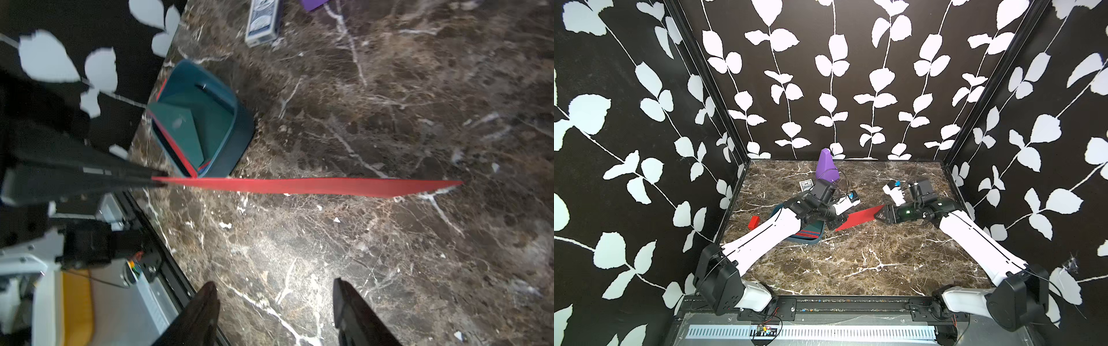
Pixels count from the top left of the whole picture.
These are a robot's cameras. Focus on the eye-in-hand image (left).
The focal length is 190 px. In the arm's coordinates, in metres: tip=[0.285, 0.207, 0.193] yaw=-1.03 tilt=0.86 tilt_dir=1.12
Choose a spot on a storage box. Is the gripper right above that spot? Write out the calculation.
Storage box: at (239, 131)
Going straight down, the gripper lands at: (353, 250)
Offset right in the picture ≈ -0.151 m
Offset up in the picture ≈ 0.165 m
Picture right, in the arm's axes = (cos(yaw), sin(yaw)) = (cos(-1.03), sin(-1.03)) = (0.515, -0.857)
Picture up, in the arm's axes = (-sin(yaw), cos(yaw)) = (0.857, 0.515)
Move = offset right * picture right + offset up * picture up = -0.151 * (0.515, -0.857) + 0.165 * (0.857, 0.515) = (0.064, 0.214) m
Target = tip + move = (0.285, 0.207) + (0.064, 0.214) = (0.349, 0.421) m
Distance to move = sqrt(0.064^2 + 0.214^2) = 0.223 m
Lined up (within 0.02 m)? 0.223 >= 0.02, so no
